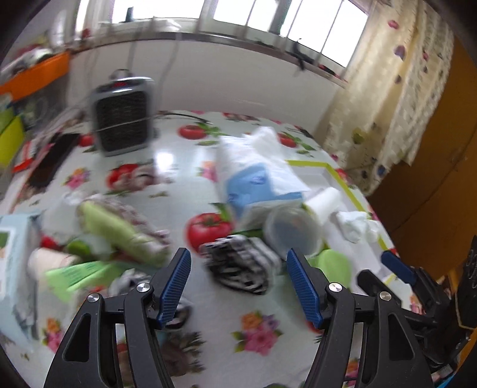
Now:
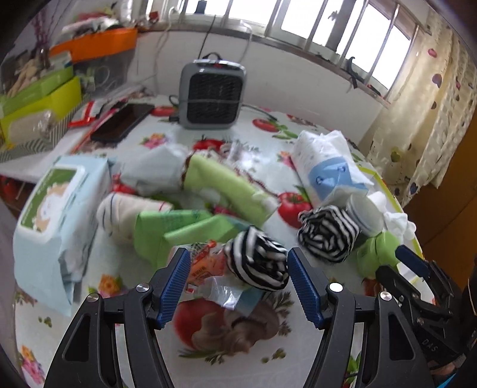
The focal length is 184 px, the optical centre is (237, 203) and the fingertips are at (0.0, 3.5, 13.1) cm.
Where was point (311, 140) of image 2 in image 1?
[226, 147]
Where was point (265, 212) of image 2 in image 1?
[146, 255]
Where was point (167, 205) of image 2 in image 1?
[69, 258]
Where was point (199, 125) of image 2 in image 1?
[116, 151]
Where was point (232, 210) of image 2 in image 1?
[125, 254]
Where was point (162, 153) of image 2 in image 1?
[63, 204]
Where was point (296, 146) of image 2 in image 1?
[216, 154]
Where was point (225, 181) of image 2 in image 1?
[109, 228]
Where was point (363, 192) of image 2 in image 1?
[296, 201]
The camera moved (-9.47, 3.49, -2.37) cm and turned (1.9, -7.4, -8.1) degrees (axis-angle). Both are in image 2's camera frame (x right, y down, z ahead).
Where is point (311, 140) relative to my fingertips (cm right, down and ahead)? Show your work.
Match in image 1: (226, 147)
Lens distortion: too large to triangulate
Estimated depth ≈ 27.7 cm
Right of the camera ≈ 12.4 cm
Down from the camera ≈ -10.4 cm
From the fingertips = (right, down, depth) − fingertips = (12.4, -10.4, 27.7) − (0.0, 3.5, 13.1) = (12.4, -13.9, 14.6) cm
Would the fingertips close on that exact spot? no
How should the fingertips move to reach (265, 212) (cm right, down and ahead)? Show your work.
Match in image 1: (146, 255)
Lens distortion: too large to triangulate
Estimated depth ≈ 18.5 cm
Right of the camera = (x − centre x) × depth ÷ focal length = (265 − 237) × 18.5 ÷ 184 = 2.8 cm
Down from the camera = (y − centre y) × depth ÷ focal length = (212 − 203) × 18.5 ÷ 184 = 0.9 cm
From the fingertips = (right, down, depth) − fingertips = (2.8, 0.9, 18.5) − (0.0, 3.5, 13.1) = (2.8, -2.6, 5.4) cm
Would the fingertips close on that exact spot? no
